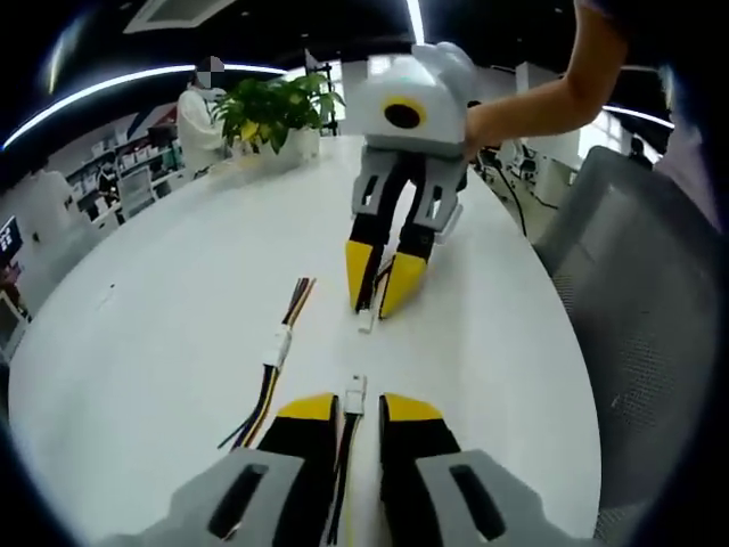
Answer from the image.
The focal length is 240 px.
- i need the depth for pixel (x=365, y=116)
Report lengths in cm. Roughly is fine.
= 14
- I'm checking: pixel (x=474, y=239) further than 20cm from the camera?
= Yes
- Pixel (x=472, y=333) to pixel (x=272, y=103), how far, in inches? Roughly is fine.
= 27
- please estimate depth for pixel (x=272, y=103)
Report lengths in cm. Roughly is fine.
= 48
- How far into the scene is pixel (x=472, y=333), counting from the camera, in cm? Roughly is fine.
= 16
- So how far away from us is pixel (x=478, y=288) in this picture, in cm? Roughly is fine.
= 20
